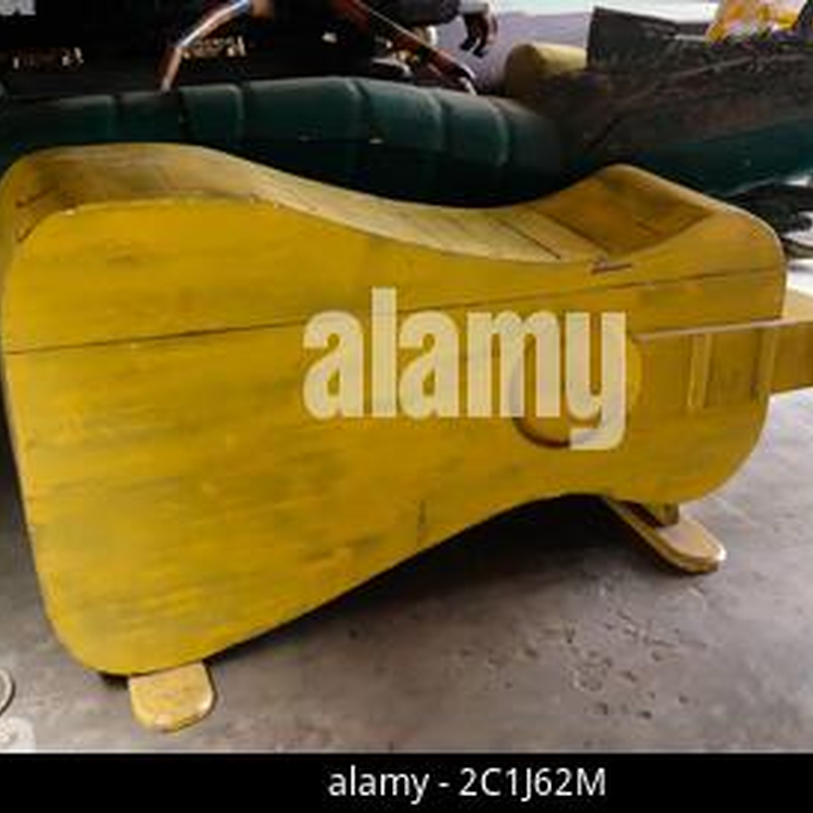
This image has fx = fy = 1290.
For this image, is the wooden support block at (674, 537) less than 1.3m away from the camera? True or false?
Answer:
false
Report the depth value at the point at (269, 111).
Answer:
2.35m
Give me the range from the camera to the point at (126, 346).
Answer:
1.90m
